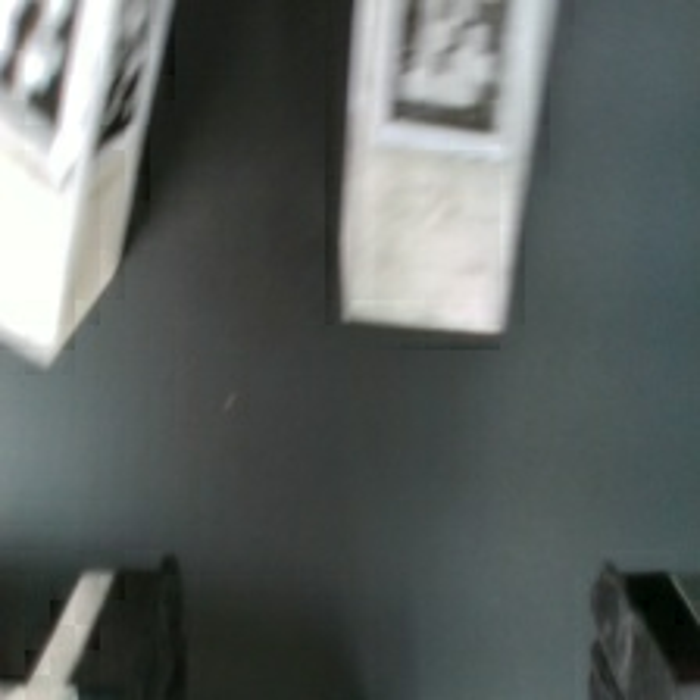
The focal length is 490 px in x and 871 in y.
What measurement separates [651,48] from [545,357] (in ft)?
0.160

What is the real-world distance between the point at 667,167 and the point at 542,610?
0.259ft

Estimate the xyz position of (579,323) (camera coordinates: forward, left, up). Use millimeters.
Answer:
(131, -60, 3)

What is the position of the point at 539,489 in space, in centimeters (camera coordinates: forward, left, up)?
(14.2, -5.3, -2.3)

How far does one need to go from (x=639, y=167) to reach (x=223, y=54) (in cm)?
10.2

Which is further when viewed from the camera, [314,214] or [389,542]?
[389,542]

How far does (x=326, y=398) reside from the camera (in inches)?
5.23

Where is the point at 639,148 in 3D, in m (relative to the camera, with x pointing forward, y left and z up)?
(0.123, -0.070, 0.027)

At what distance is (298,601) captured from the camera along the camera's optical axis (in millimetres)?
146

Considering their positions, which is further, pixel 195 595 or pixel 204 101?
pixel 195 595

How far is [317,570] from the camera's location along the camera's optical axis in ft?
0.473

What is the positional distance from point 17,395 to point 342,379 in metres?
0.084

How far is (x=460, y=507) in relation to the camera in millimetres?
143

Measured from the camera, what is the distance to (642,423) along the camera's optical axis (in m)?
0.140

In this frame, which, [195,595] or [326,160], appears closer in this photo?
[326,160]

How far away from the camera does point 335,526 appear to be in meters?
0.142

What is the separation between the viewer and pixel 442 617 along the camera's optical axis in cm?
15.0

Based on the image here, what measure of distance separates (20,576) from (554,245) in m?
0.154

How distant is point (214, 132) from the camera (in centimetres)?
11.7

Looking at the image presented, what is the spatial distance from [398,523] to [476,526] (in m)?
0.023

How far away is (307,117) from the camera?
118 millimetres
